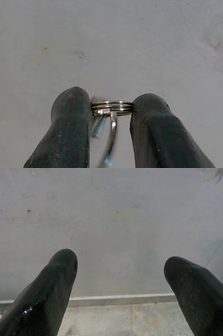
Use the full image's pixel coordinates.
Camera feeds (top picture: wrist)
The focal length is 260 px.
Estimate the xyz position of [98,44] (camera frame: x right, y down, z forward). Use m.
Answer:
(-0.025, -0.074, 0.497)

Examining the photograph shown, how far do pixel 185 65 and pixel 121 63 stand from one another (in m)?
0.11

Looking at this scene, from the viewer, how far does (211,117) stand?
0.48 meters

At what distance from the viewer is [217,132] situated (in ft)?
1.60

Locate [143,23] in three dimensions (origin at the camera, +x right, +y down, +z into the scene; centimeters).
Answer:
(5.5, -10.4, 46.3)

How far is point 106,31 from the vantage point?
48.5cm

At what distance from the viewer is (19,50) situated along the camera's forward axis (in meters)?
0.55

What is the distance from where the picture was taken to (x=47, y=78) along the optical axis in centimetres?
55.4

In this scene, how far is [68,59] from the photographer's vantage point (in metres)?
0.52

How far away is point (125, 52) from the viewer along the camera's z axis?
48.7 cm

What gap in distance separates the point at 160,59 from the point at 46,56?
230 mm

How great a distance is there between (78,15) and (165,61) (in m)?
0.18

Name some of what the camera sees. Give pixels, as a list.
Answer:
- metal key ring (112, 107)

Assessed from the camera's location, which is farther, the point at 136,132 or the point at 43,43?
the point at 43,43

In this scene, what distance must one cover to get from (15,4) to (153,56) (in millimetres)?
293

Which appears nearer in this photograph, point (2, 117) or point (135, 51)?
point (135, 51)

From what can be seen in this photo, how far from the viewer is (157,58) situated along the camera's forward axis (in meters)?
0.47

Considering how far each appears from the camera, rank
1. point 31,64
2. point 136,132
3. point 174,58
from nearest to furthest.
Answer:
1. point 136,132
2. point 174,58
3. point 31,64
